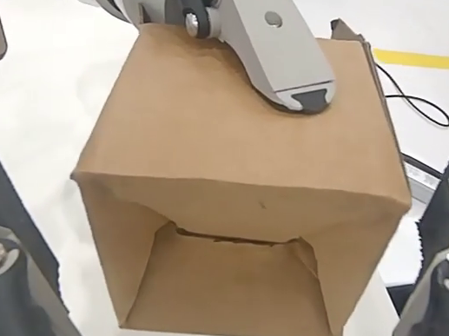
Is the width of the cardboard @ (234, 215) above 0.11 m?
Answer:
No.
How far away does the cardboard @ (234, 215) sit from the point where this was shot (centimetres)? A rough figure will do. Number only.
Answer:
11
